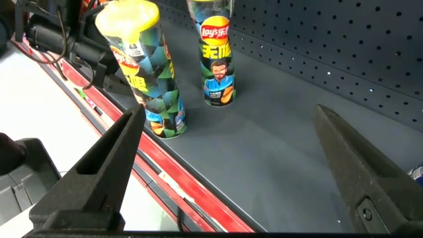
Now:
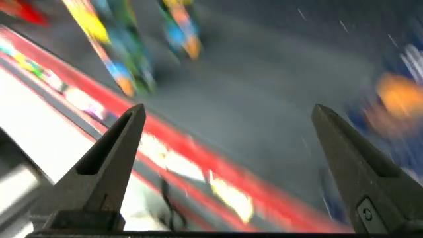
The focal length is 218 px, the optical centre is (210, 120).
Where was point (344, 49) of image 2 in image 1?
[395, 128]
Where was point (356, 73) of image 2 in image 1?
[410, 159]
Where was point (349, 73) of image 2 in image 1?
[401, 157]
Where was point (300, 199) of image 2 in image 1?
out of view
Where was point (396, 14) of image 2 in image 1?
out of view
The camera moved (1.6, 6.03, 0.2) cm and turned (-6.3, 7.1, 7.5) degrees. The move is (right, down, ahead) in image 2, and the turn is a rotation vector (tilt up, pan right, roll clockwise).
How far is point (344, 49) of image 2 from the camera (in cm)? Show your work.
Same point in image 1: (395, 128)
Lens distortion: small
Without the rotation = (395, 128) rotated by (6.3, -7.1, -7.5) degrees = (352, 84)
Disparity in y = 84 - 49 = 35 px
Pixels from centre = 84 - 120 = -36 px
Depth = (focal length * move down - pixels from centre * move ahead) / disparity = (218 * 6.03 - (-36) * 0.2) / 35 = (1314.54 - (-7.2)) / 35 = 1321.74 / 35 = 37.8 cm
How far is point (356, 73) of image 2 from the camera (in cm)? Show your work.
Same point in image 1: (410, 159)
Lens distortion: small
Without the rotation = (410, 159) rotated by (6.3, -7.1, -7.5) degrees = (366, 110)
Disparity in y = 110 - 73 = 37 px
Pixels from centre = 110 - 120 = -10 px
Depth = (focal length * move down - pixels from centre * move ahead) / disparity = (218 * 6.03 - (-10) * 0.2) / 37 = (1314.54 - (-2)) / 37 = 1316.54 / 37 = 35.6 cm
